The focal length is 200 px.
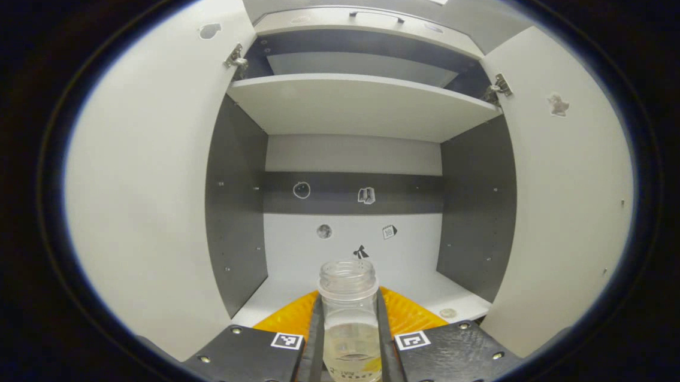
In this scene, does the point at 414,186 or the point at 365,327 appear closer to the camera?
the point at 365,327

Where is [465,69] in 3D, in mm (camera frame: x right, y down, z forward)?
(146, -166, 145)

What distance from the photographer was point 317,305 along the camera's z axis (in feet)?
0.364

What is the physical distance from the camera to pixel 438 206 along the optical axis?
26.9 centimetres

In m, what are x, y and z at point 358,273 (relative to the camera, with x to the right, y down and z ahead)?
(0.012, 0.064, 0.119)

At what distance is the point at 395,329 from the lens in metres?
0.078

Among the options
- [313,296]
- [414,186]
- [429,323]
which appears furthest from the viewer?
[414,186]

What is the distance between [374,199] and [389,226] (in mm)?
49

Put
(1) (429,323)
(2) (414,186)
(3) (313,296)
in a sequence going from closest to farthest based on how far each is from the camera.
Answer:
(1) (429,323), (3) (313,296), (2) (414,186)

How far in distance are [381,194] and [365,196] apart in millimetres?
24

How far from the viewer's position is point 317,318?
0.094 m

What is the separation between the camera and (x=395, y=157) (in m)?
0.256

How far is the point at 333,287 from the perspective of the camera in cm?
11.3

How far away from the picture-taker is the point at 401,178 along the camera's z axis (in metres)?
0.258

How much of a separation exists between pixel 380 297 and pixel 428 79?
27.6 cm

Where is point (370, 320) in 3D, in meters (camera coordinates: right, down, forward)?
(0.019, 0.094, 0.095)

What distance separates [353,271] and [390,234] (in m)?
0.148

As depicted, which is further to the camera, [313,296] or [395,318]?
[313,296]

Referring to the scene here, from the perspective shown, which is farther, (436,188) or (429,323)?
(436,188)

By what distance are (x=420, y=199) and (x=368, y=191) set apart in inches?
3.38

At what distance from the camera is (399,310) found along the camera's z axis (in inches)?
3.87

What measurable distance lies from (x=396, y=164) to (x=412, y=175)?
1.21 inches

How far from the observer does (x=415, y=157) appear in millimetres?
263
